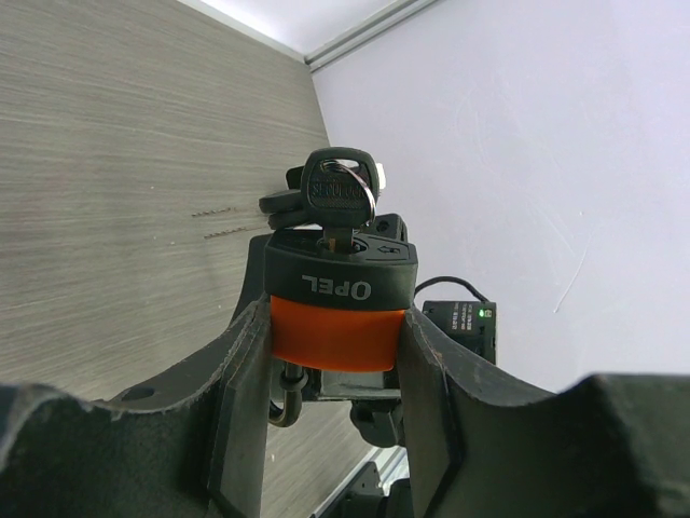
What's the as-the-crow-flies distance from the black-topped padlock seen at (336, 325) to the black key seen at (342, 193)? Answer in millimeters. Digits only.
39
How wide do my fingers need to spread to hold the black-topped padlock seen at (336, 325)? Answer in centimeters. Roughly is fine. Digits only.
4
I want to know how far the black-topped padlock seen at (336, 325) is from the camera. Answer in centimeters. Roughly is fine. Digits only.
13
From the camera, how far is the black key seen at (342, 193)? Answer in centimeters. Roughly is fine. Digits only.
12
